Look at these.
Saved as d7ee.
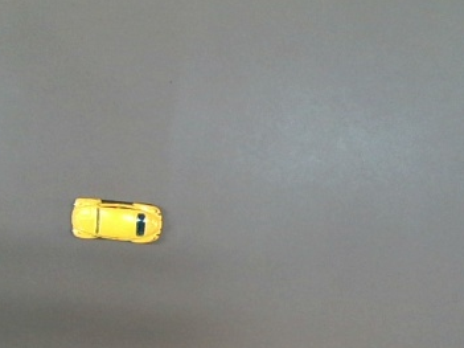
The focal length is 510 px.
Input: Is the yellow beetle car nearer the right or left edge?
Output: Left.
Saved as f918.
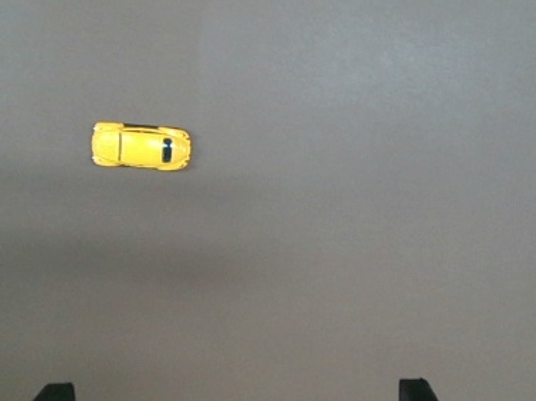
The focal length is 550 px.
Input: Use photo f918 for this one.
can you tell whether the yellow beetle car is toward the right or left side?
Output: Left.
